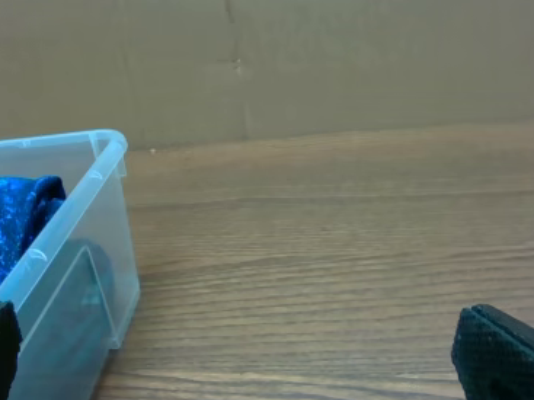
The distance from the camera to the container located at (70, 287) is 0.272 meters.
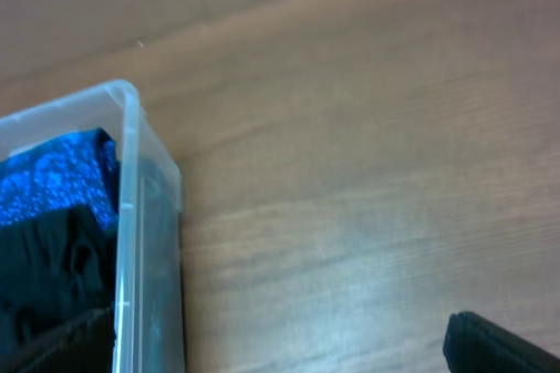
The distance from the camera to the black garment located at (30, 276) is 0.296 meters.
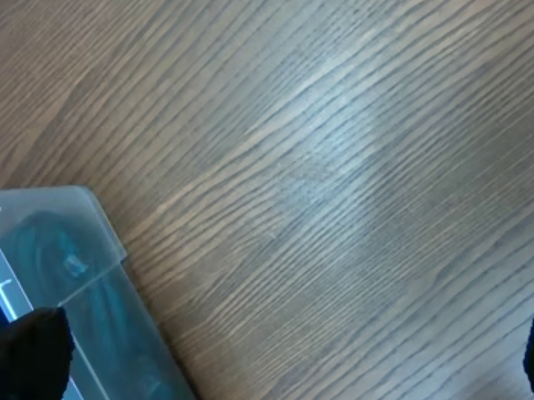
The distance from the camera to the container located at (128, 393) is 0.342 meters.
